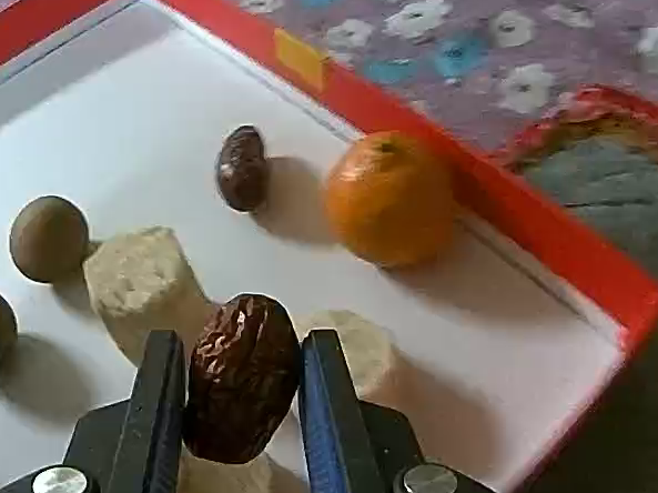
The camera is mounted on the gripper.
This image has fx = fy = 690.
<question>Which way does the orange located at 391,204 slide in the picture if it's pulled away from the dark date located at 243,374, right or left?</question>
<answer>right</answer>
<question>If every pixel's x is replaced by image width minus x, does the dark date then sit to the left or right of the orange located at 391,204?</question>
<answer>right</answer>
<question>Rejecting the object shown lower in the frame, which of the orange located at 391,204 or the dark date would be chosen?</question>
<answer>the orange</answer>
